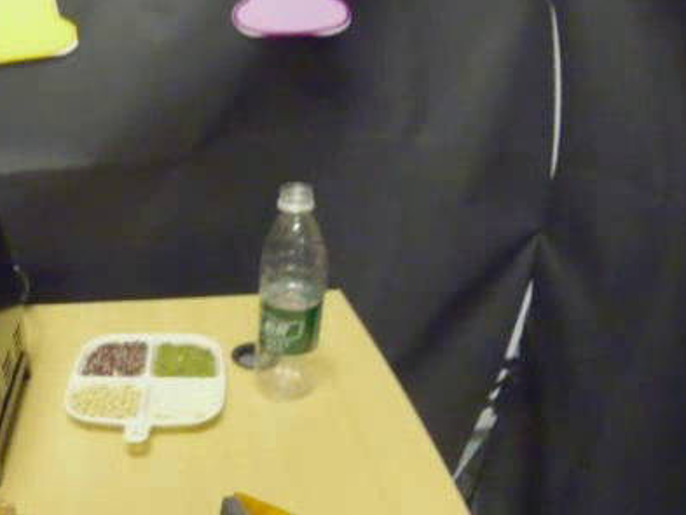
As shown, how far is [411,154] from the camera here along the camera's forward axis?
32.54 inches

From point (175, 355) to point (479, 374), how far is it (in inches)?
25.24

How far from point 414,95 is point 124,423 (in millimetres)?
630

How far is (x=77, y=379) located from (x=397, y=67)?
0.631m

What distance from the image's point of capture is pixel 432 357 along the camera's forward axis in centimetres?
97.0

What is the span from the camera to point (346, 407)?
1.801ft

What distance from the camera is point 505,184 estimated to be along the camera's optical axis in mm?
891

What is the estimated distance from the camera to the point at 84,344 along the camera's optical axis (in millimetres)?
599

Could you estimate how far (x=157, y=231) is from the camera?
74.4cm

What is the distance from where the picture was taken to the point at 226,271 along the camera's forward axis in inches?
31.37

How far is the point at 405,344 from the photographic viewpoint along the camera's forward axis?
944mm

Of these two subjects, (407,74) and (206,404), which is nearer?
(206,404)

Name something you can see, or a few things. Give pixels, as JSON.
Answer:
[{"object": "water bottle", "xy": [290, 287]}]

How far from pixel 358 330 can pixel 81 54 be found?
0.529m

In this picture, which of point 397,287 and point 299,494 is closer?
point 299,494

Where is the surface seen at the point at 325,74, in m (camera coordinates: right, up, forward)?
(-0.005, 0.279, 0.747)

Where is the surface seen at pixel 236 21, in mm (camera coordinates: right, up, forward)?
(-110, 351, 684)

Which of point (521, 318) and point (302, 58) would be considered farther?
point (521, 318)
